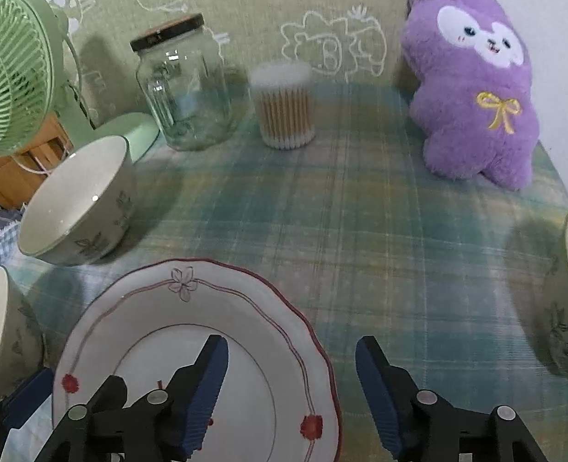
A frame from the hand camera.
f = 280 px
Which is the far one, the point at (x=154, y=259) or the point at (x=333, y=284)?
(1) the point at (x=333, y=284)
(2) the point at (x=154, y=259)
(2) the point at (x=154, y=259)

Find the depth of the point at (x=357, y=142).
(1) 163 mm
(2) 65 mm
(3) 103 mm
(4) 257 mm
(4) 257 mm

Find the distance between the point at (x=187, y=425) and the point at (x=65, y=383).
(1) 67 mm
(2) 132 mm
(2) 132 mm

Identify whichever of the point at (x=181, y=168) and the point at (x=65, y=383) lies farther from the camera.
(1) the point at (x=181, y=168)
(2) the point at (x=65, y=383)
(1) the point at (x=181, y=168)

